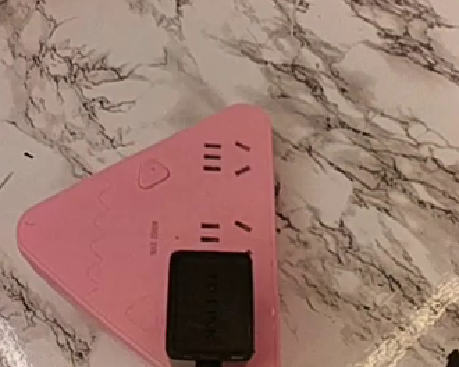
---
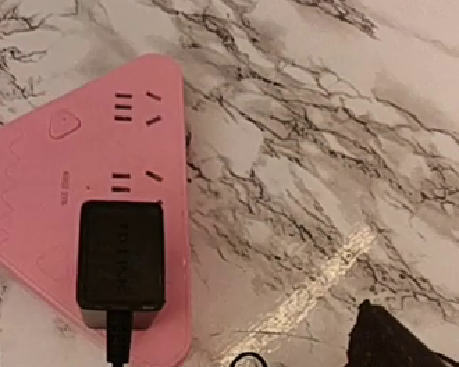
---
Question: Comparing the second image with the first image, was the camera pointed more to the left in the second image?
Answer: no

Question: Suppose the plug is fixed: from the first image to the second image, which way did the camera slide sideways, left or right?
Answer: right

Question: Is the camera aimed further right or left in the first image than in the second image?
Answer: left

